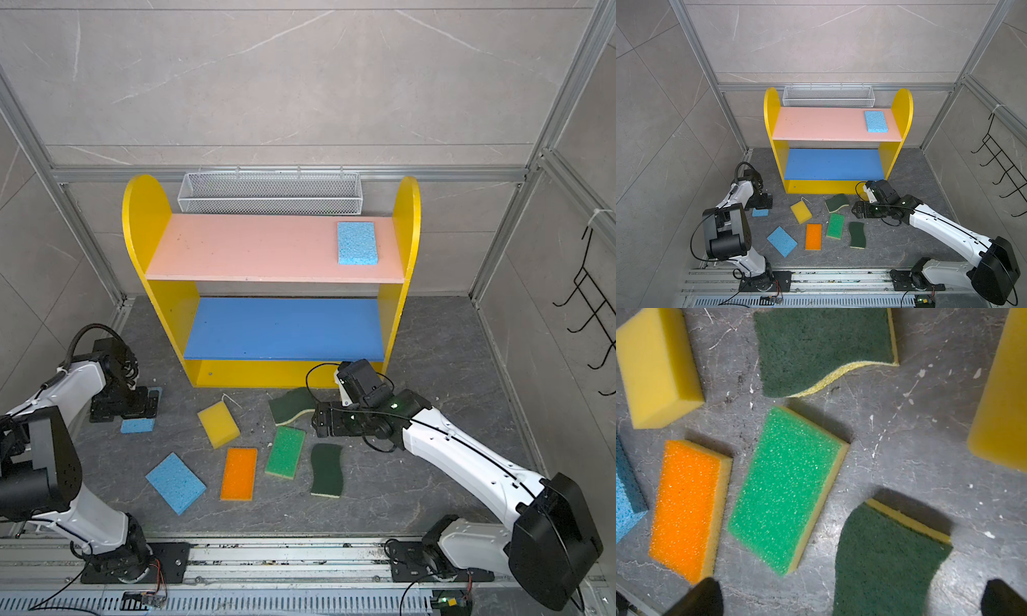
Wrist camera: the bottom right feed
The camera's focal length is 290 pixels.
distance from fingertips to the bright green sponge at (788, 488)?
The straight-line distance between the gripper tips and the bright green sponge at (788, 488) is 14.1 cm.
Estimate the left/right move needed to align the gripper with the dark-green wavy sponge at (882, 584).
Laterally, the dark-green wavy sponge at (882, 584) lies away from the gripper tips by 2.1 cm right.
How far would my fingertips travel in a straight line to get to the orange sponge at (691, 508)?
The gap from the gripper tips to the orange sponge at (691, 508) is around 23.1 cm.
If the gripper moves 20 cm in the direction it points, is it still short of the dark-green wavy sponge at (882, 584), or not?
no
